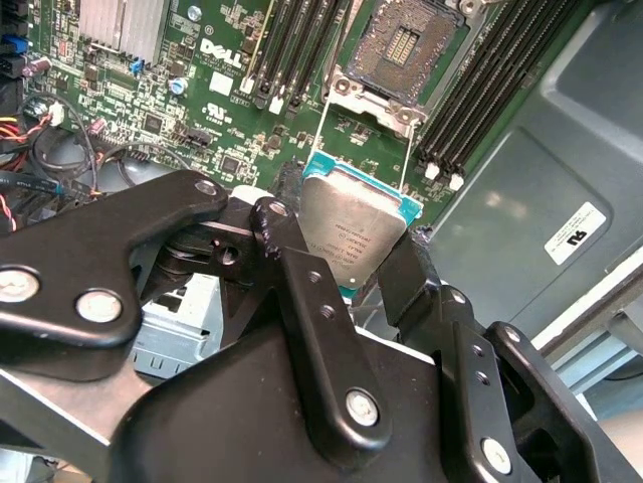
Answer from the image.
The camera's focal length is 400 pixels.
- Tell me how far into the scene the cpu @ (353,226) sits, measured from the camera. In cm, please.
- 14.2 centimetres
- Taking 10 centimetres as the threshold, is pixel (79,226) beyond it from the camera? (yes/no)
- no
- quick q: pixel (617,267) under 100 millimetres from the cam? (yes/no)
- no
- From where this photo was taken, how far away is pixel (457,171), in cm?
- 27.9 centimetres
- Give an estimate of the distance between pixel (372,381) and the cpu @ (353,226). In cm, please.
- 7.9 centimetres
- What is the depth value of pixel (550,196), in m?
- 0.212 metres
